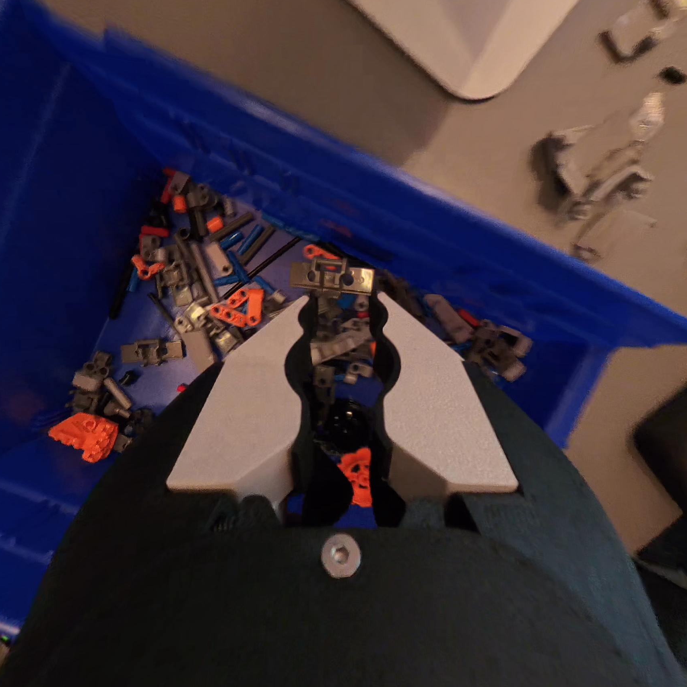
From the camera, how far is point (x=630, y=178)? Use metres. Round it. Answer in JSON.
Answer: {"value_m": 0.20}
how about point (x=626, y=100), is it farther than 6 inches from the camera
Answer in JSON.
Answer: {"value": true}
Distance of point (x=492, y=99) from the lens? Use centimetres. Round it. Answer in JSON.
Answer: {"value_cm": 21}
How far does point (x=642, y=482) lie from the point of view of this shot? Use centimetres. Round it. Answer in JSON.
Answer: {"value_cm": 25}
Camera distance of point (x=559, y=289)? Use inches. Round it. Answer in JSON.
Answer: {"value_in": 5}
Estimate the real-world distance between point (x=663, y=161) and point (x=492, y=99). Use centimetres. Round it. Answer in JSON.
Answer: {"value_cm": 13}
